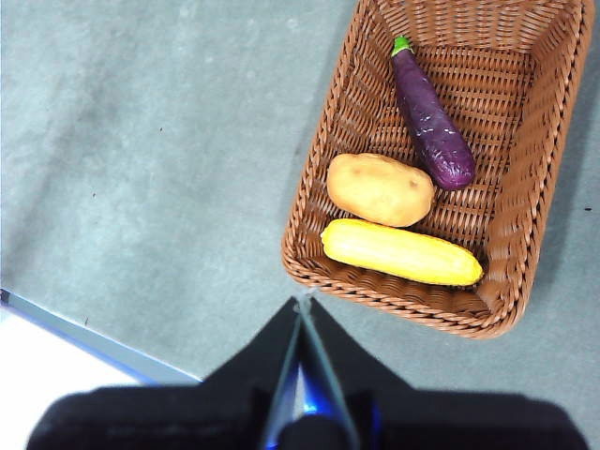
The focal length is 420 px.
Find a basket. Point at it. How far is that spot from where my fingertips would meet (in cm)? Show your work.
Where the fingertips would meet: pixel (307, 305), depth: about 13.4 cm
Basket: pixel (525, 187), depth: about 32.0 cm
Forward = object depth - fingertip depth = 32.0 - 13.4 = 18.6 cm
Right of the fingertips: about 16.4 cm
Down from the fingertips: about -5.4 cm
Distance = sqrt(forward^2 + right^2 + down^2) = sqrt(18.6^2 + 16.4^2 + (-5.4)^2) = 25.4 cm
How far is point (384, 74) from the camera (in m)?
0.419
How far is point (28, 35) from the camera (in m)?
0.655
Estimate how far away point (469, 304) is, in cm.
32.7
